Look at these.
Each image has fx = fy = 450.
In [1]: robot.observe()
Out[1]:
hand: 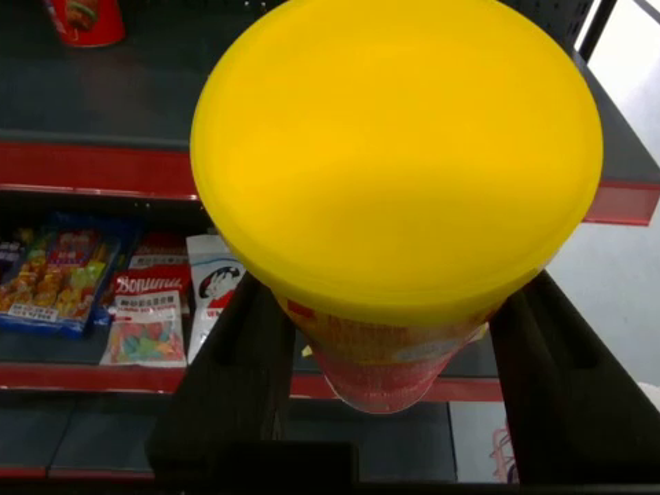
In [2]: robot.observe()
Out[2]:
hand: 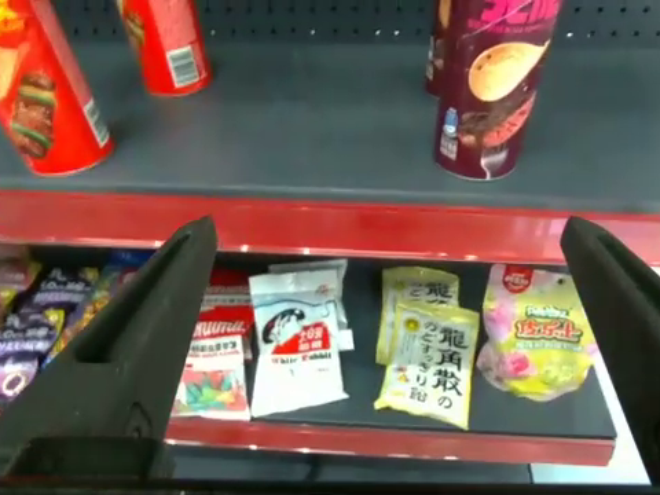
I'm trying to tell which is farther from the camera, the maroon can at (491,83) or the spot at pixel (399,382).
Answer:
Probably the spot at pixel (399,382).
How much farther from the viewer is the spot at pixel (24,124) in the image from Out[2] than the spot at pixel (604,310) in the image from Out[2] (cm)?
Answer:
That's about 23.5 centimeters.
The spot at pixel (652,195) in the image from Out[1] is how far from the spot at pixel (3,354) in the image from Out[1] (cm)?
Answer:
approx 88.0 centimeters
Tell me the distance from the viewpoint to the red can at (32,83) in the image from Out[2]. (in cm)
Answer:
It's roughly 32.3 centimeters from the lens.
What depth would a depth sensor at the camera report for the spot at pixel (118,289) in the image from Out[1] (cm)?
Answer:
The camera is 77.4 centimeters from the spot at pixel (118,289) in the image from Out[1].
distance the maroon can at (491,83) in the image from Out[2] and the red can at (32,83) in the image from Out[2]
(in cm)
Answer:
Estimated: 30.5 centimeters.
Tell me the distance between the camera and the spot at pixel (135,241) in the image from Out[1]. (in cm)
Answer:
Roughly 86.5 centimeters.
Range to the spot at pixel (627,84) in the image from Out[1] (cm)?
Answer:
Its depth is about 230.8 centimeters.
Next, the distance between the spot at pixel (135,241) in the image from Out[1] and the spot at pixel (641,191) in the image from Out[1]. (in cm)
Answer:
I'd say 78.6 centimeters.
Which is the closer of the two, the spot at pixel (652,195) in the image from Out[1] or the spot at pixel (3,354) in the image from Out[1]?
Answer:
Pretty sure it's the spot at pixel (652,195) in the image from Out[1].
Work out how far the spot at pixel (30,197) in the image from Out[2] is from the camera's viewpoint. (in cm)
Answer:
The depth is 36.7 centimeters.
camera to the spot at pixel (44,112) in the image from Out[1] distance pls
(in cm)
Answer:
About 43.0 centimeters.
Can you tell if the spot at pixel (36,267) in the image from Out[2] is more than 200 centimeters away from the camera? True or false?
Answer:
False.
